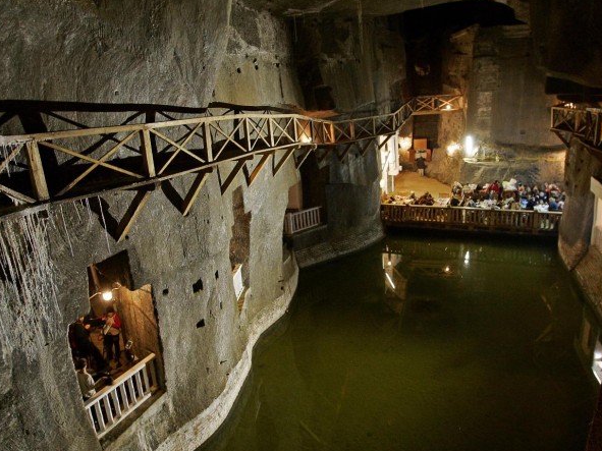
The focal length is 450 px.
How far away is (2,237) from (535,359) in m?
10.4

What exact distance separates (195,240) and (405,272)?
9.39 m

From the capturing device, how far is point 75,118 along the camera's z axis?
5597mm

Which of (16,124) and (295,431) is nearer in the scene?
(16,124)

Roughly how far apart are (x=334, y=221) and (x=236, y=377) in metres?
8.07

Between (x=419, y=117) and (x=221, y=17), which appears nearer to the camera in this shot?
(x=221, y=17)

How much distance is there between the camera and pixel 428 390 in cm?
925

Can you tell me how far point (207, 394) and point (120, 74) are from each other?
5670 mm

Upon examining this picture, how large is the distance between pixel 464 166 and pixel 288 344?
14.3 m

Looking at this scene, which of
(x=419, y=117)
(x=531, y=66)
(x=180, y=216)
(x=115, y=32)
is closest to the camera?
(x=115, y=32)

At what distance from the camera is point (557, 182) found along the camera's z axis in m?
20.4

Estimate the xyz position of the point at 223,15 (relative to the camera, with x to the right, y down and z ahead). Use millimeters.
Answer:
(-1379, -3746, 7934)

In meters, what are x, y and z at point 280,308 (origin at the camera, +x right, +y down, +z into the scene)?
(-0.57, 2.36, 12.77)

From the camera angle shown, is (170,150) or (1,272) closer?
(1,272)

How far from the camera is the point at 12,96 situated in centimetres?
483

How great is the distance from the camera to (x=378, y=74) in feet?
58.7

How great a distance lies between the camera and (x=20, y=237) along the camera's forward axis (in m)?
4.83

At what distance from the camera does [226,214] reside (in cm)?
901

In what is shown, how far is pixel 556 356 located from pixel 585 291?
3.55 m

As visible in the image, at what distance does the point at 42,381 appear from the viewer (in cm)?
532

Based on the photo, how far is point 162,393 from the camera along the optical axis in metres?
7.37

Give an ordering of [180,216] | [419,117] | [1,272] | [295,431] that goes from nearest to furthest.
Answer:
[1,272] → [180,216] → [295,431] → [419,117]

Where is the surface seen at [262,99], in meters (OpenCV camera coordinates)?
(-1.03, -3.36, 11.84)
